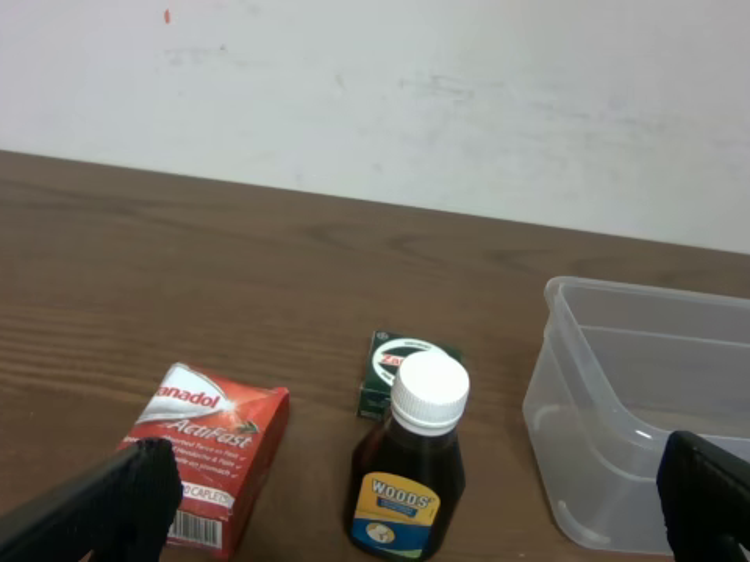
the dark green ointment box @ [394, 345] distance from viewpoint	14 in
